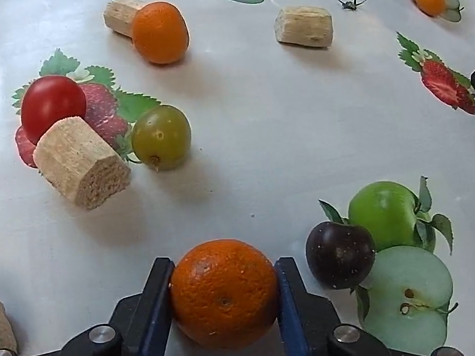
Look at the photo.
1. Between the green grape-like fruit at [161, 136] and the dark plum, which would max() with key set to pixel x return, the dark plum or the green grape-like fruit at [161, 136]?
the dark plum
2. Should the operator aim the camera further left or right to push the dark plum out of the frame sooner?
left
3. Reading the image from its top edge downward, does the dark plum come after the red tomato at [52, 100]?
yes
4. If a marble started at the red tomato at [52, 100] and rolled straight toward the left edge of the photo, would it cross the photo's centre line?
no
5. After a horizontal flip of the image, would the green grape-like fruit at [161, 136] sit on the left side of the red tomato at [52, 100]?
yes
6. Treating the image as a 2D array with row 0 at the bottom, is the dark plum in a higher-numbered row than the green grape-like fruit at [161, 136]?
no
